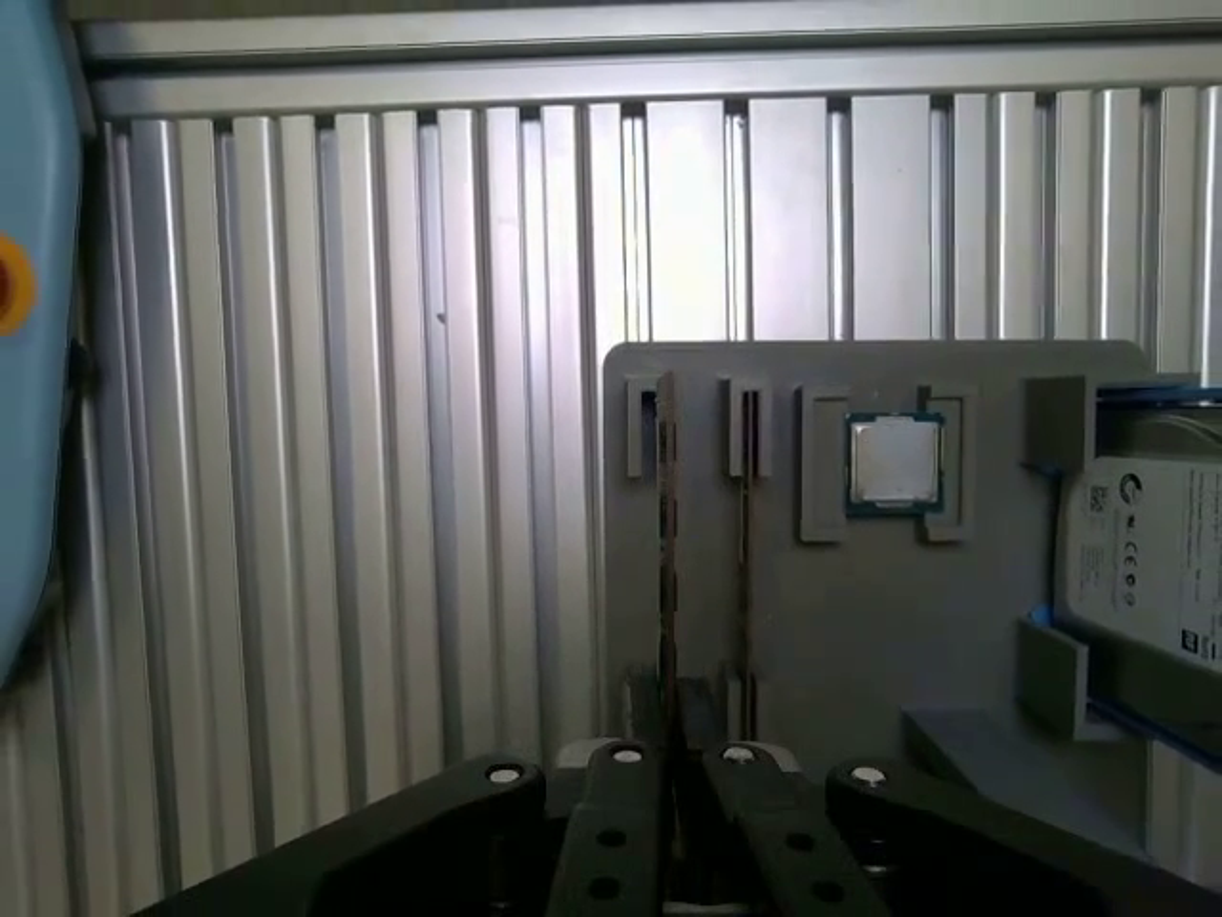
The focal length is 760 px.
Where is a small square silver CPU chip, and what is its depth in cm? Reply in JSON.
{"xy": [892, 447], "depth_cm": 27.4}
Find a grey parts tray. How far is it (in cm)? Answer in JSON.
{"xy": [884, 619], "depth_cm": 29.0}
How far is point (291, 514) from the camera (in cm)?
29.9
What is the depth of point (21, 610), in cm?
26.9
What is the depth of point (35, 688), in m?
0.304
